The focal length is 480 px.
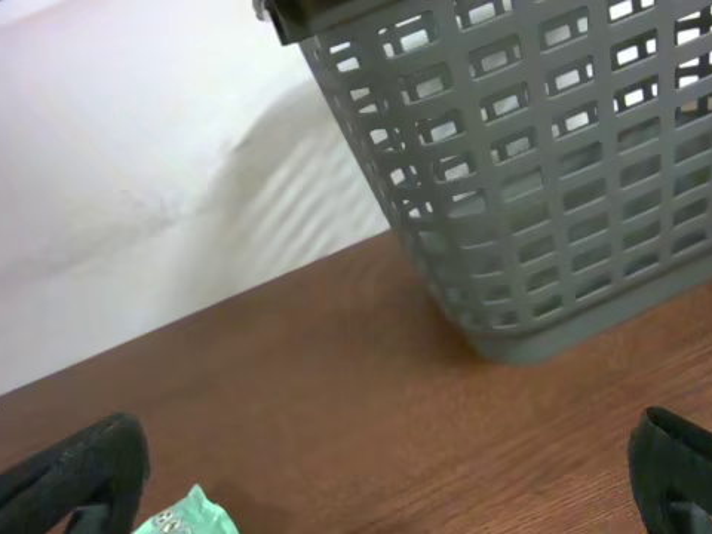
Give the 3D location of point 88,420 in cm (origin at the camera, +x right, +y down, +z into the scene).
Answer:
(-27.2, 15.7, 51.4)

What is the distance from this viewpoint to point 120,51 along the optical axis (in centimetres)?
51.6

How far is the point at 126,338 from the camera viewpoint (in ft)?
2.117

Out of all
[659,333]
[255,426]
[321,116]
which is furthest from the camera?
[321,116]

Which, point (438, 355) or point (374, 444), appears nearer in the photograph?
point (374, 444)

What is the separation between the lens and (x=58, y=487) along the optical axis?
75mm

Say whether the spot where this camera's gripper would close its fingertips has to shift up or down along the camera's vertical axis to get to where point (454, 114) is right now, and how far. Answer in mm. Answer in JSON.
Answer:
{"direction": "up", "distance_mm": 108}

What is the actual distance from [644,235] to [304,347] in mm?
311

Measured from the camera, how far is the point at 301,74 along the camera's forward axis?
543 mm

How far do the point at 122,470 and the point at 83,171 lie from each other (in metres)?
0.551

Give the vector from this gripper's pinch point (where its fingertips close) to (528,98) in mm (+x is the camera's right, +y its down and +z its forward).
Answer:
(76, -115, 130)

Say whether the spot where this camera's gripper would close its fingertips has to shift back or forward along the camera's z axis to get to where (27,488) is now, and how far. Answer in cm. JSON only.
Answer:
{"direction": "back", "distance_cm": 2.6}

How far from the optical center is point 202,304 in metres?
0.638

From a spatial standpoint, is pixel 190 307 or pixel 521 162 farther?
pixel 190 307

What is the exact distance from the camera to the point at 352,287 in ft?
1.776

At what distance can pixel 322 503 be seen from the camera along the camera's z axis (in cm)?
30.9

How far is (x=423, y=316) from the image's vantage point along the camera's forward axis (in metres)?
0.438

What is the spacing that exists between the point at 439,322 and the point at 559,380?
5.06 inches

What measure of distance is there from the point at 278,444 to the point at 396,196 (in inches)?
8.48

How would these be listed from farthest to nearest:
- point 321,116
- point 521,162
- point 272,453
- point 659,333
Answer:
1. point 321,116
2. point 272,453
3. point 659,333
4. point 521,162

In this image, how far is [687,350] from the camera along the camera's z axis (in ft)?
0.955

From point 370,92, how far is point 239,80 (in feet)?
1.138

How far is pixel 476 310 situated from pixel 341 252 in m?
0.337

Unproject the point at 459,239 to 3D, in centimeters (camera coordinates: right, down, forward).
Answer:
(5.9, -1.6, 27.1)

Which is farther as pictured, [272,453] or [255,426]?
[255,426]

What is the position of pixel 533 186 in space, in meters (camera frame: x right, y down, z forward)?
(0.097, -0.044, 0.257)

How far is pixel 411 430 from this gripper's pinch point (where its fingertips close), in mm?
250
